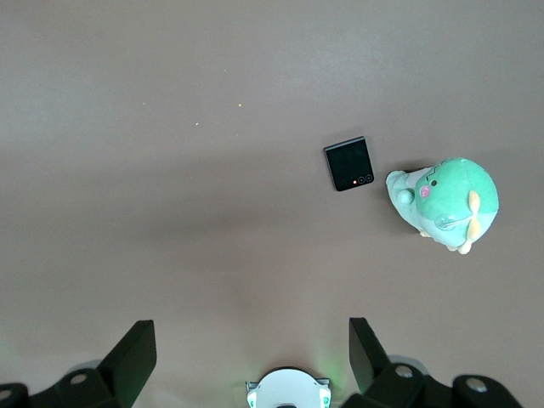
What's the distance from the claw tips to the green plush toy (cm)? About 35.8 centimetres.
